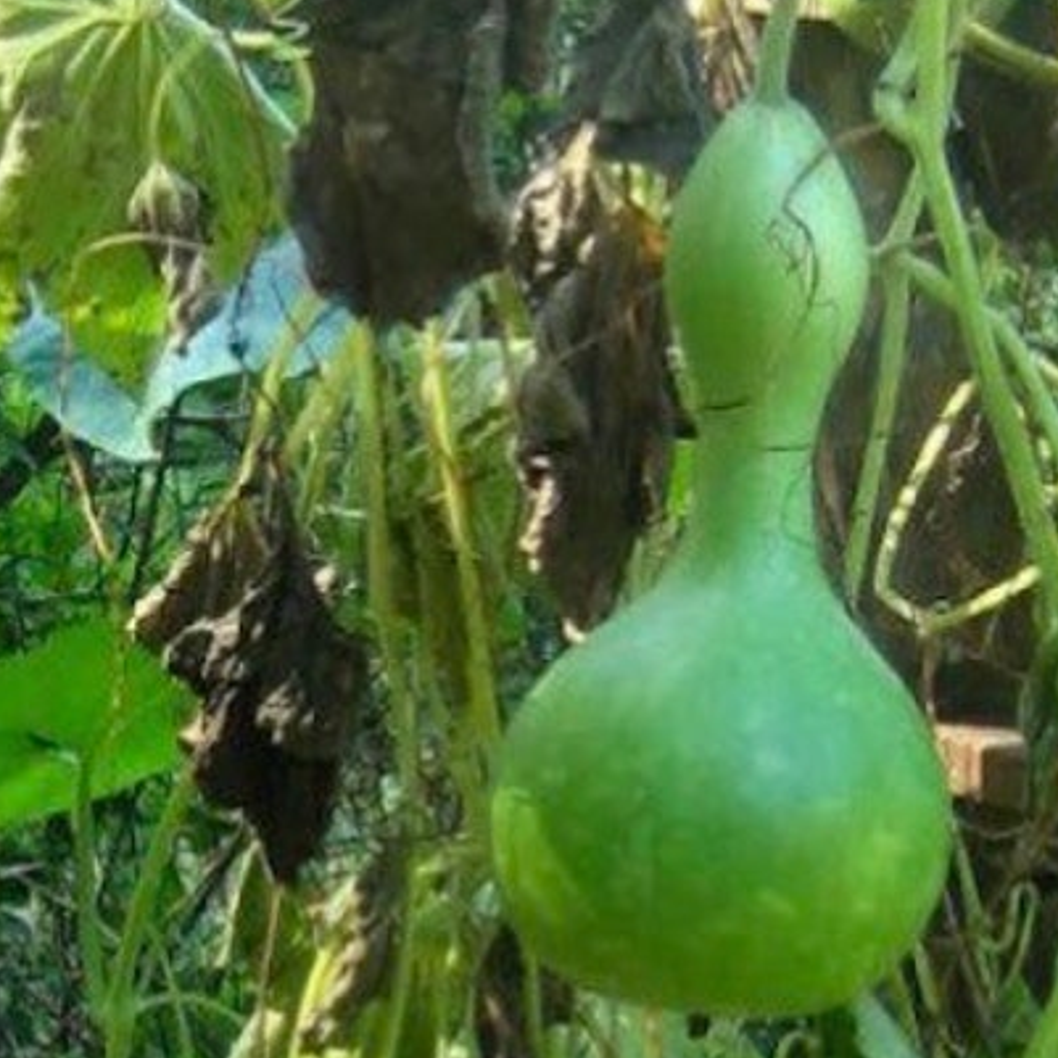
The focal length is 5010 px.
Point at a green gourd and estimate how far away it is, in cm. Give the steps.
Location: (732, 655)
Edges: (708, 1011), (779, 93)
Size in the image = sqrt((779 - 708)^2 + (1011 - 93)^2) = 921 px
Physical size ≈ 25.5 cm
Depth = focal length * physical size / size in the image = 5010 * 25.5 / 921 = 138.7 cm
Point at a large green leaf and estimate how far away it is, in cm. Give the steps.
Location: (193, 362)
Edges: (40, 399), (341, 310)
Size in the image = sqrt((341 - 40)^2 + (399 - 310)^2) = 314 px
Physical size ≈ 12.1 cm
Depth = focal length * physical size / size in the image = 5010 * 12.1 / 314 = 193.1 cm
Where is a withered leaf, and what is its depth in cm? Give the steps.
Location: (589, 383)
Edges: (584, 141), (589, 626)
Size in the image = sqrt((589 - 584)^2 + (626 - 141)^2) = 485 px
Physical size ≈ 14.8 cm
Depth = focal length * physical size / size in the image = 5010 * 14.8 / 485 = 152.9 cm
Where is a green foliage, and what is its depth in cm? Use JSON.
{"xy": [35, 732], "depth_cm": 222.6}
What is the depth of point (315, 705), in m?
1.645
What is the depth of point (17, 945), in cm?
300.6
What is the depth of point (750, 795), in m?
1.367
